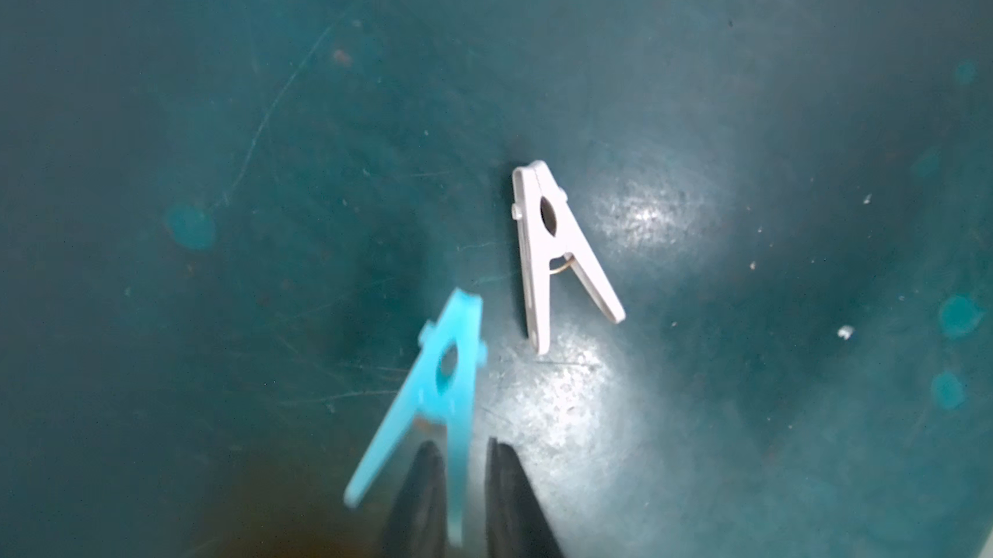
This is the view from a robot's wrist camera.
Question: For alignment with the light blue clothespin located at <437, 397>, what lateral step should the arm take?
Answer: Left: 1.1 cm.

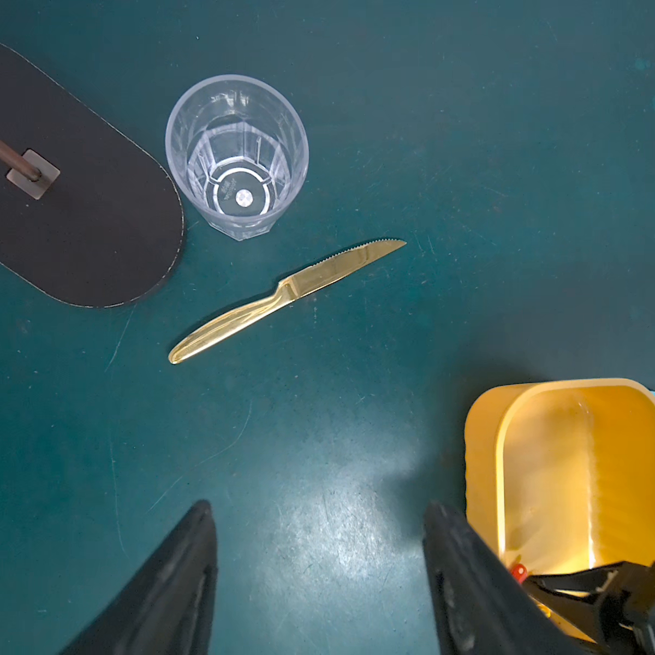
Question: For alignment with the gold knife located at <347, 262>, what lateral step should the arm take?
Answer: Right: 1.8 cm.

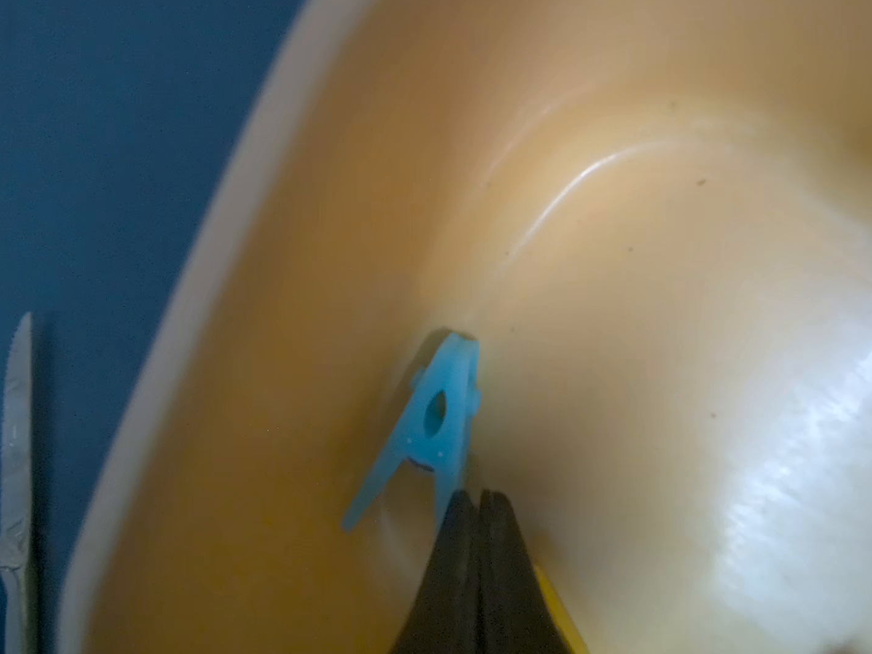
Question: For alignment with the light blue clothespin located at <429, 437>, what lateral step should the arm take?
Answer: Left: 1.3 cm.

